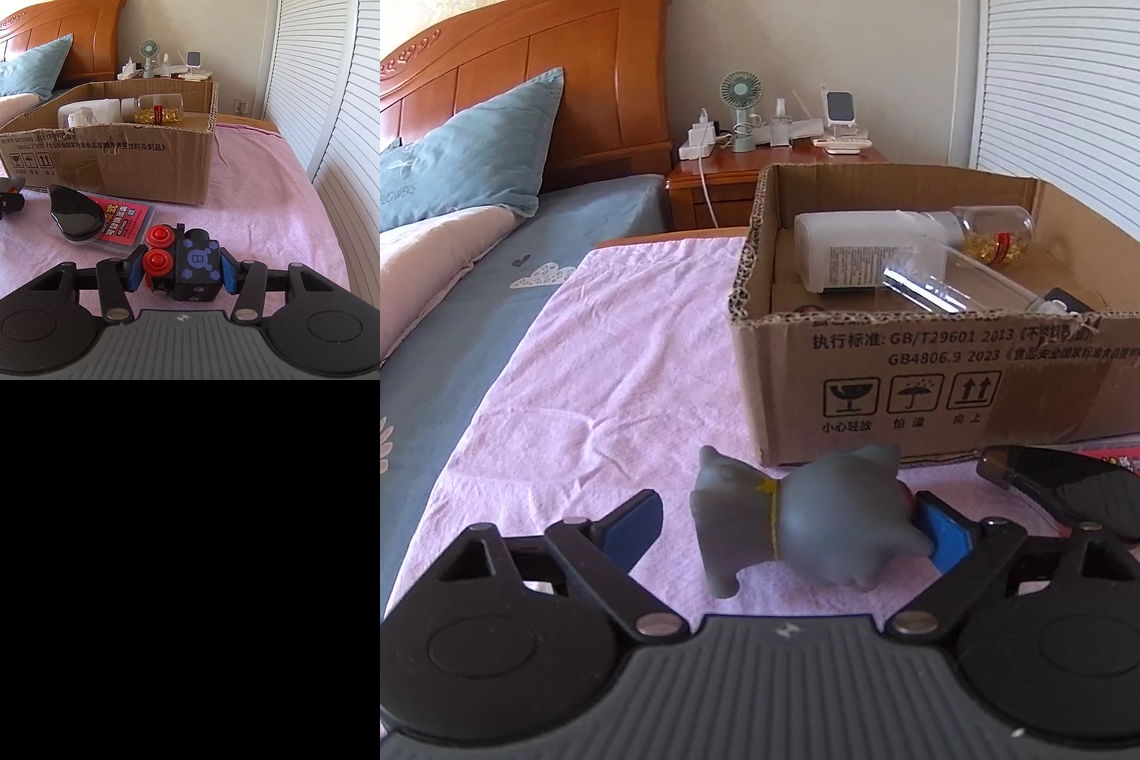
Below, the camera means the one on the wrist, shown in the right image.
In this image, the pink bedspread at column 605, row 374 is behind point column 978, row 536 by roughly 15.5 centimetres.
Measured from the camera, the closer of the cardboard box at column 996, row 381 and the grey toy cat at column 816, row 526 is the grey toy cat.
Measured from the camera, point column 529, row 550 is 8.3 centimetres away.
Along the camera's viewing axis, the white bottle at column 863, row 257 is 23.0 centimetres out.
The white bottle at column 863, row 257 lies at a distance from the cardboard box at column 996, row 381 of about 11.2 centimetres.
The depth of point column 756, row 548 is 12.6 centimetres.
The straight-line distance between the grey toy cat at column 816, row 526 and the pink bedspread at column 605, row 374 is 17.6 centimetres.
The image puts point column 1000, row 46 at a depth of 74.3 centimetres.
